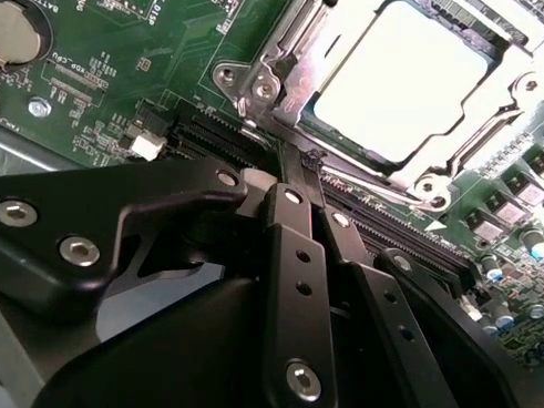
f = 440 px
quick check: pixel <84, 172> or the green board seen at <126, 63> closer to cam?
Pixel <84, 172>.
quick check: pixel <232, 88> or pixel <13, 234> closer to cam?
Pixel <13, 234>.
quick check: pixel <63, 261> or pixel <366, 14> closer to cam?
Pixel <63, 261>.
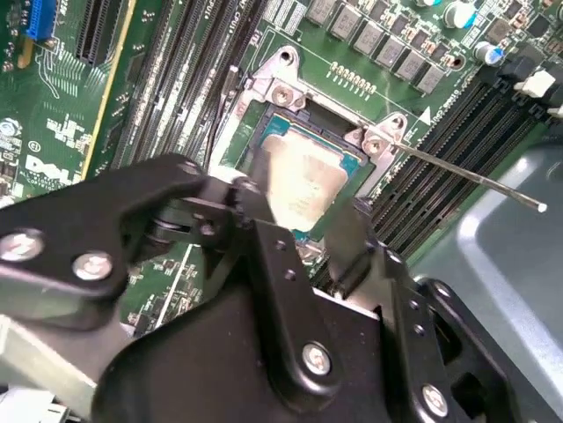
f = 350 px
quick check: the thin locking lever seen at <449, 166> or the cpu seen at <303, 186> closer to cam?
The thin locking lever.
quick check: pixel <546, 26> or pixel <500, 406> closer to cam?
Pixel <500, 406>.
